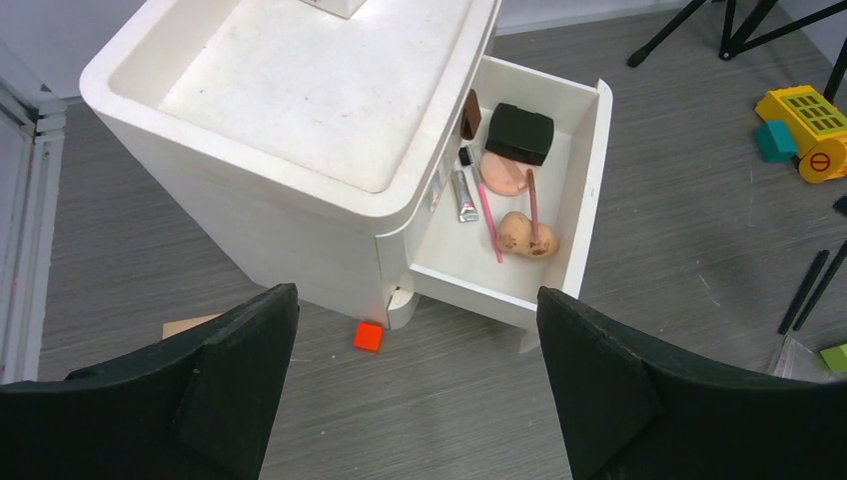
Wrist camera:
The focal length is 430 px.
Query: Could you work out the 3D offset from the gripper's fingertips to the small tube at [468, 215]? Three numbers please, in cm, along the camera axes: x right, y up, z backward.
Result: (4.7, 4.4, -27.3)
